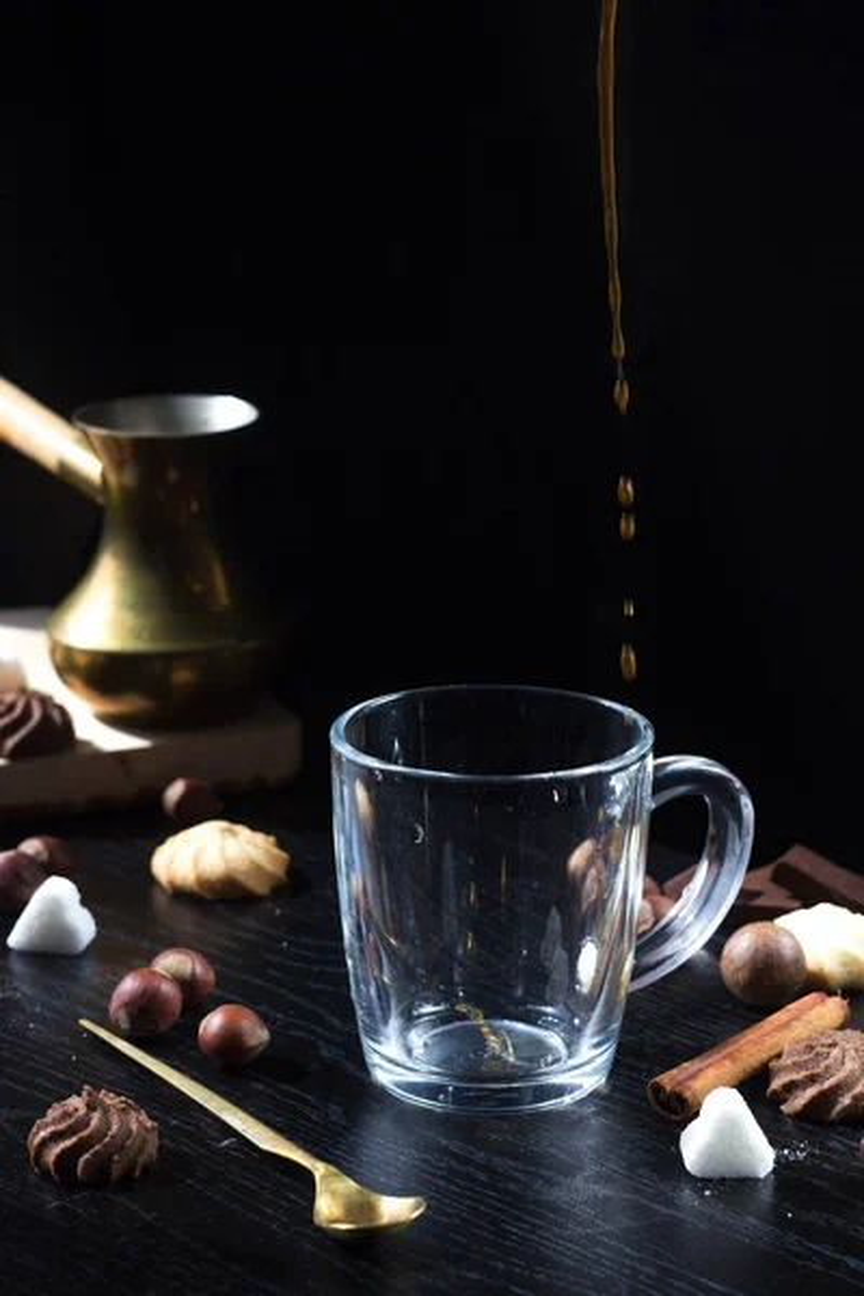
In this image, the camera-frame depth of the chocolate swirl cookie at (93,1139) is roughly 77.8 centimeters.
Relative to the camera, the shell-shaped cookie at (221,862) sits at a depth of 96.1 centimeters.
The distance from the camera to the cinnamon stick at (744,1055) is 83.3 centimeters.
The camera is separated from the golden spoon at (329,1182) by 76.5 centimeters.
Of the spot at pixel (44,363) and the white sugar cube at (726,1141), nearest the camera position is the white sugar cube at (726,1141).
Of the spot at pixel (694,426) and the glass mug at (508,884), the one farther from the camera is the spot at pixel (694,426).
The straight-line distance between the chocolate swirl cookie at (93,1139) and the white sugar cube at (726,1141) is 14.7 centimeters.
